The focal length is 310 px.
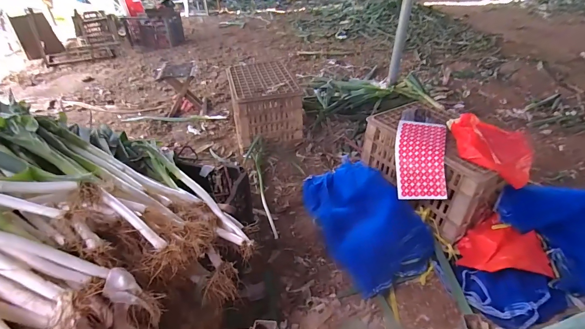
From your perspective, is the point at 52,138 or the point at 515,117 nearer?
the point at 52,138

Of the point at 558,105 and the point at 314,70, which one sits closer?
the point at 558,105

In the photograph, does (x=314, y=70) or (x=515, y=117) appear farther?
(x=314, y=70)

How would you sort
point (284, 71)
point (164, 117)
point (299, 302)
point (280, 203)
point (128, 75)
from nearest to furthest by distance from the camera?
point (299, 302) < point (280, 203) < point (284, 71) < point (164, 117) < point (128, 75)

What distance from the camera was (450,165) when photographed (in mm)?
993

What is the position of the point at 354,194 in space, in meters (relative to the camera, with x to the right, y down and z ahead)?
(0.231, 0.111, 1.170)

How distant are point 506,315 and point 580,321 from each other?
0.436 meters

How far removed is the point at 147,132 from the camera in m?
1.755

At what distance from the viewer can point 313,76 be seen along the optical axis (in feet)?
7.815

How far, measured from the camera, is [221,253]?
2.456 ft

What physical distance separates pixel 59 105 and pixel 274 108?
1.509 meters

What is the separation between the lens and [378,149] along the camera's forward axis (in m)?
1.256

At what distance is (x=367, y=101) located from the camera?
189.6cm

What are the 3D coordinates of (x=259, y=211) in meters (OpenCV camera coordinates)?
(-0.131, 0.189, 1.256)

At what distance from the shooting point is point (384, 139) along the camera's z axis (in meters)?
1.212

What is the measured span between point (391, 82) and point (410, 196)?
1.170 m

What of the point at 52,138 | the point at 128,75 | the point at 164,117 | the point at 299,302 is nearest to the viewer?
the point at 52,138

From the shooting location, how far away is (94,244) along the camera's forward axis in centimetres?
58.9

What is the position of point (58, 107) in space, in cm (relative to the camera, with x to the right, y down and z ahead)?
(-150.5, -36.9, 202.4)

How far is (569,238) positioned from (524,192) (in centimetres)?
18.2

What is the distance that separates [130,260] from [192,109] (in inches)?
60.52

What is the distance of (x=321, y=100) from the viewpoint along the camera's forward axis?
1957 mm

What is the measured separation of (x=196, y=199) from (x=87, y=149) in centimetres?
33.3
